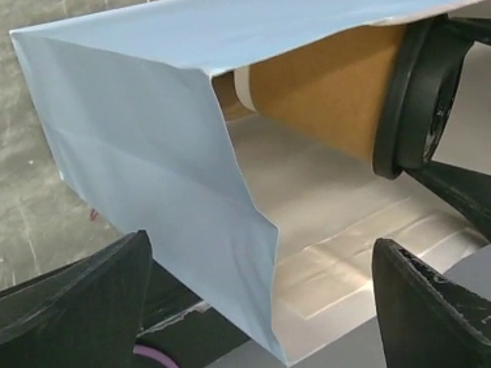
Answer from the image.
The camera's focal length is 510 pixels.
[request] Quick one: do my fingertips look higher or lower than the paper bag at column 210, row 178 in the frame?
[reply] lower
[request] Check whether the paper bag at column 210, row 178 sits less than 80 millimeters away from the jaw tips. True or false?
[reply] true
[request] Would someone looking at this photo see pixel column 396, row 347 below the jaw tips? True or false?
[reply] true
